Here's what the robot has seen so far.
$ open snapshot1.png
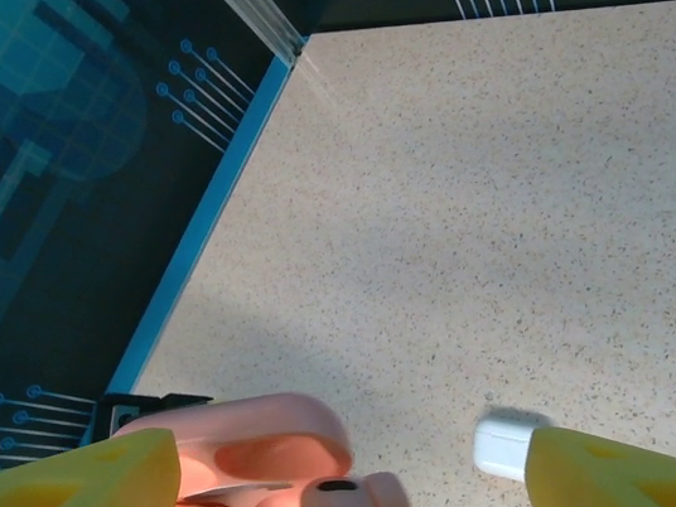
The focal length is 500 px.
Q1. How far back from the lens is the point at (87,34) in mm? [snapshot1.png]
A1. ~620 mm

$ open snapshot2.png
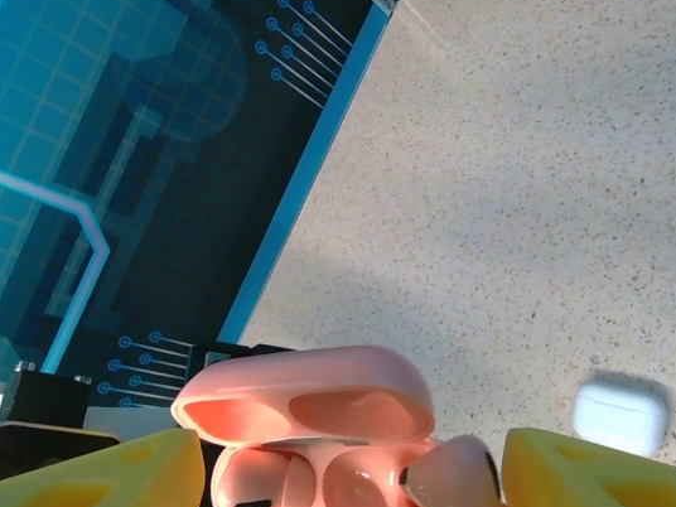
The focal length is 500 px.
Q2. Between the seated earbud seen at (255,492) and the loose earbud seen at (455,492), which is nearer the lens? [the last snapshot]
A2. the loose earbud

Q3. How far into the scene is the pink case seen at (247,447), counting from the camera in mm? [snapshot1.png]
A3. ~100 mm

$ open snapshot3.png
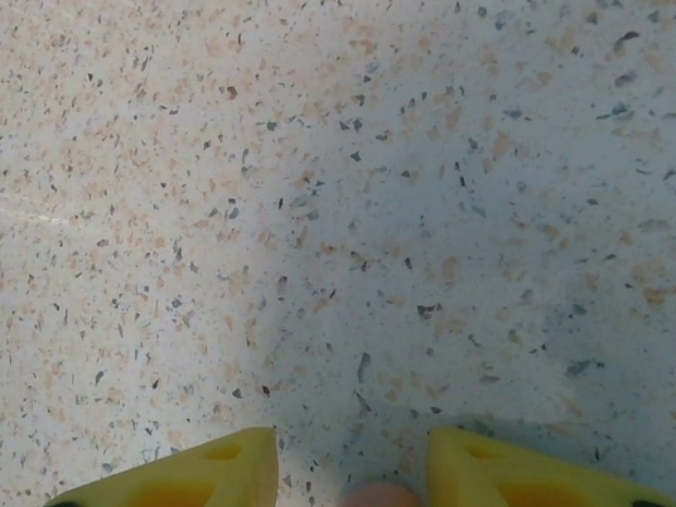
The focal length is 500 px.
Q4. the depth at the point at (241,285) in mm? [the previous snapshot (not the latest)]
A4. ~793 mm

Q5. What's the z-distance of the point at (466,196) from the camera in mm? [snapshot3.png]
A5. ~101 mm

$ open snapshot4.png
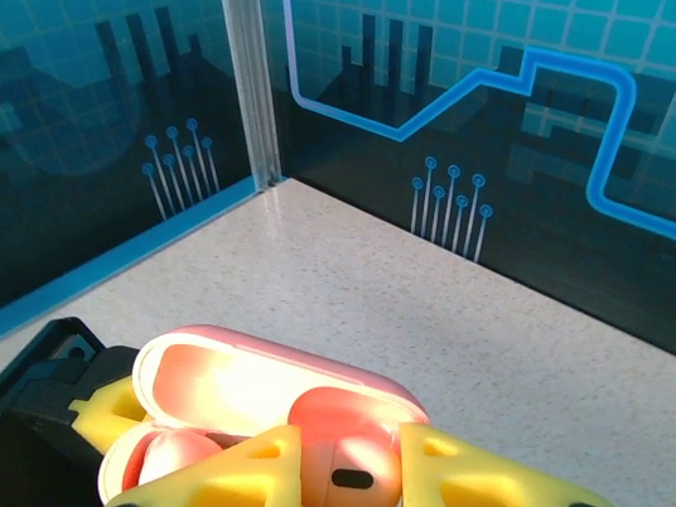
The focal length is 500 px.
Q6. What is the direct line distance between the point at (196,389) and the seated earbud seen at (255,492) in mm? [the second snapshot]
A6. ~25 mm

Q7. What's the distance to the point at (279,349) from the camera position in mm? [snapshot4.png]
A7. ~97 mm

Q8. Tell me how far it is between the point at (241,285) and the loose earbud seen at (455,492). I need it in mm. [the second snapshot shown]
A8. ~734 mm

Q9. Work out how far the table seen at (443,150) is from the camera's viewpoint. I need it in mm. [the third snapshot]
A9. ~105 mm

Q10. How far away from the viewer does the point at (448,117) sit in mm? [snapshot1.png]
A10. ~571 mm

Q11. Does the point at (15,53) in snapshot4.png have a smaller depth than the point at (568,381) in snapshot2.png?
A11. nope

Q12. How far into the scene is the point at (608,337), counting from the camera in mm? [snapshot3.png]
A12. ~85 mm

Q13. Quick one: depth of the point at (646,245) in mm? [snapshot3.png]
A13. ~84 mm

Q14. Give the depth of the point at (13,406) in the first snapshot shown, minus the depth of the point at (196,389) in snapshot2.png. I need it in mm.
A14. 532 mm

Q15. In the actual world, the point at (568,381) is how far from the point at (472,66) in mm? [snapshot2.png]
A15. ~381 mm

